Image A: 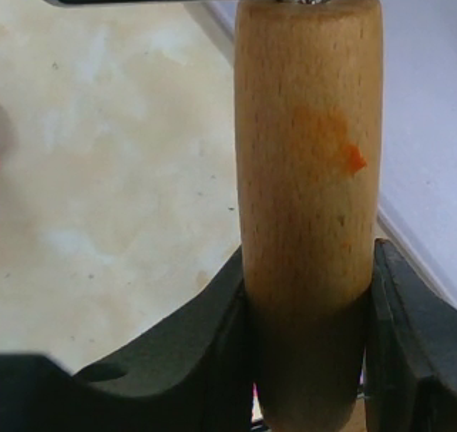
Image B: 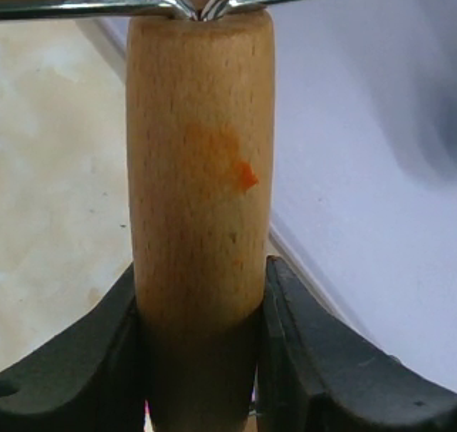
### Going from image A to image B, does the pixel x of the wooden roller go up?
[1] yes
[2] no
[2] no

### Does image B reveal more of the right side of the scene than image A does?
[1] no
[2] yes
[2] yes

